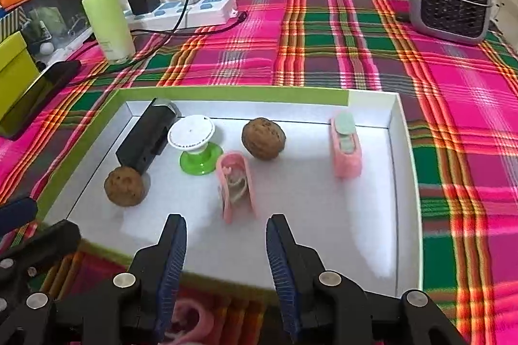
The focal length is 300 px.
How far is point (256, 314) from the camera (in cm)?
14.1
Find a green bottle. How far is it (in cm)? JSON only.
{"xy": [100, 3], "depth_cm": 32.7}
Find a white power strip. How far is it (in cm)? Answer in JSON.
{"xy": [213, 9], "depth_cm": 39.7}
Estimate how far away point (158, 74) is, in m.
0.338
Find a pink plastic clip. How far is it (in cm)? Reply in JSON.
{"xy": [231, 170], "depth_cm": 19.5}
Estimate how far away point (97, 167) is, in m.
0.244
